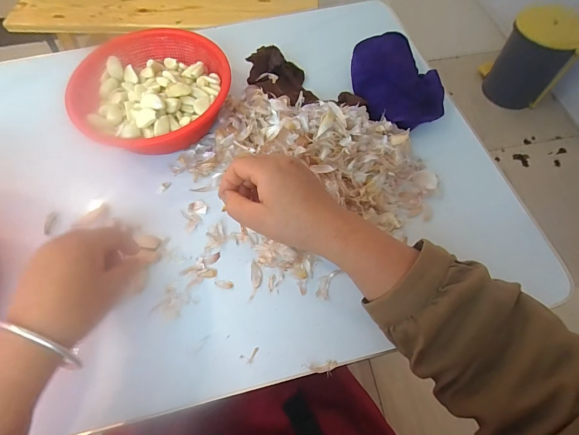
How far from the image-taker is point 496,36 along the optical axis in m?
1.259

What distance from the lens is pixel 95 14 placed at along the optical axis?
107.2cm

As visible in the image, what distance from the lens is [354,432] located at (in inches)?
16.65

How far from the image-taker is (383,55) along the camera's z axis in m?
0.440

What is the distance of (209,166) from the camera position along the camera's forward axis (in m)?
0.434

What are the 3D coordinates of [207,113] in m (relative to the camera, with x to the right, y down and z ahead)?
(-0.105, -0.133, 0.412)

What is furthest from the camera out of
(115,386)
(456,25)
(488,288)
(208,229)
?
(456,25)

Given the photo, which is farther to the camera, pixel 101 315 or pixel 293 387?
pixel 293 387

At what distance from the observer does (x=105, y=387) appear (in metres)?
0.320

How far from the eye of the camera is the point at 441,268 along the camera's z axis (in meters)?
0.279

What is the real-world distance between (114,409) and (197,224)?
0.677ft

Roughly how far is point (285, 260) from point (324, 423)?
236mm

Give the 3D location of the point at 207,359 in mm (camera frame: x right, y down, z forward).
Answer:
(-84, 146, 333)

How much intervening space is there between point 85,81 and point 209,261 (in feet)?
0.996

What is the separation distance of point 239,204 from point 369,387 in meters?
0.894

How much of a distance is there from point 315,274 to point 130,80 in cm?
38.2

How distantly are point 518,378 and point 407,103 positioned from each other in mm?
324

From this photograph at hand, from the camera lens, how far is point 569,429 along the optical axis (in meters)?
0.214

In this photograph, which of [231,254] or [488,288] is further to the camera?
[231,254]

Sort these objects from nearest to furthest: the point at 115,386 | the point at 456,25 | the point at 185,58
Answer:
the point at 115,386
the point at 185,58
the point at 456,25

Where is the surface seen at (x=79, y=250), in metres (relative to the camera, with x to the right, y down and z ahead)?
(-0.179, 0.028, 0.274)

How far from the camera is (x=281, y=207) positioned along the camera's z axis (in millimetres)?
286

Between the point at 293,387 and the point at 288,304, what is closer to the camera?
the point at 288,304
